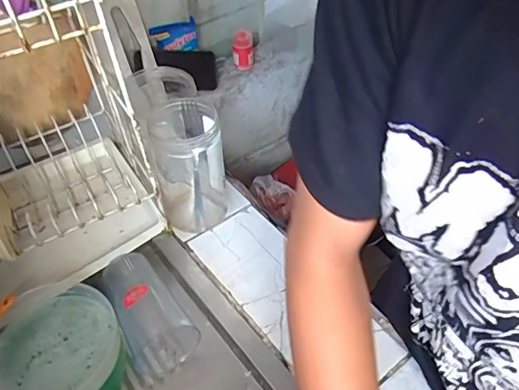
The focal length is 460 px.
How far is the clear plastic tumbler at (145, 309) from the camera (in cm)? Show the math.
Endpoints: (107, 265), (179, 364)
Physical span: about 14.5 cm
Apparent span = sqrt((179 - 107)^2 + (364 - 265)^2) = 122 px
Depth = focal length * physical span / apparent span = 460 * 14.5 / 122 = 54.7 cm
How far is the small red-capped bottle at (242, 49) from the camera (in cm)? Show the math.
Endpoints: (242, 29), (243, 70)
Physical span: about 8.5 cm
Apparent span = sqrt((243 - 242)^2 + (70 - 29)^2) = 41 px
Depth = focal length * physical span / apparent span = 460 * 8.5 / 41 = 95.4 cm
